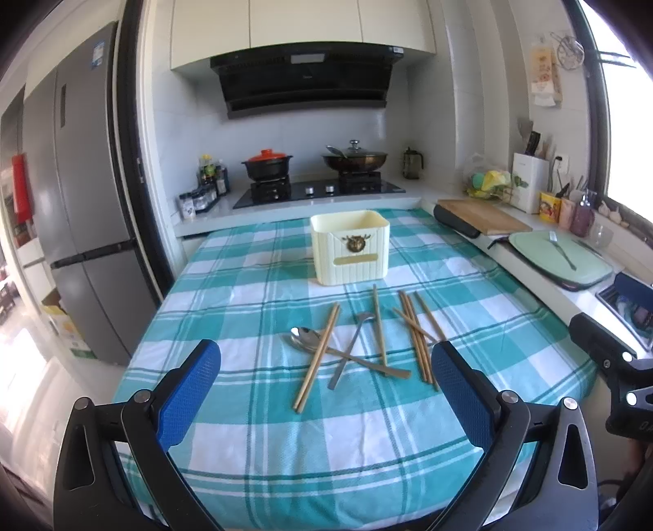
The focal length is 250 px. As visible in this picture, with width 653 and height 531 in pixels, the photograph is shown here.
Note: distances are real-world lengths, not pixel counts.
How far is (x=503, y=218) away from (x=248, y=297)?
800 millimetres

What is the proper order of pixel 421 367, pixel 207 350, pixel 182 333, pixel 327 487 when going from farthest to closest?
pixel 182 333
pixel 421 367
pixel 327 487
pixel 207 350

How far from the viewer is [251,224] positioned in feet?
3.06

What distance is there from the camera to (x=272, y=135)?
1.27 meters

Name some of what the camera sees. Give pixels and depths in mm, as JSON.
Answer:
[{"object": "cloth", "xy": [245, 429], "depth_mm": 265}, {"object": "apparently empty holder", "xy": [350, 247], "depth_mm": 508}]

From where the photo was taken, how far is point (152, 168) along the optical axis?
27.97 inches

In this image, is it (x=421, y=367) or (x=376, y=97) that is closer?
(x=421, y=367)

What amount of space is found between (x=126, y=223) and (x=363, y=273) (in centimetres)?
94.3

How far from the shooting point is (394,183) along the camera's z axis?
123.8cm

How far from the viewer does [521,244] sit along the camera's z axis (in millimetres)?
505

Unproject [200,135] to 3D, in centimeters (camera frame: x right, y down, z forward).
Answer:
(-72.0, -78.5, 118.5)

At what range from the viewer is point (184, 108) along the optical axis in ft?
3.04

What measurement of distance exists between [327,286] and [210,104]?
4.354 feet

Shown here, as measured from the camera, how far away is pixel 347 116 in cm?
126.7

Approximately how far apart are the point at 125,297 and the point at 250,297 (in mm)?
905

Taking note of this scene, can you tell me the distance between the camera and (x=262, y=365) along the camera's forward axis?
0.36 m

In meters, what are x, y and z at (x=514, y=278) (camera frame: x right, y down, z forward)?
(0.470, 0.019, 0.495)

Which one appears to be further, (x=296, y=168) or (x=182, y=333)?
(x=296, y=168)
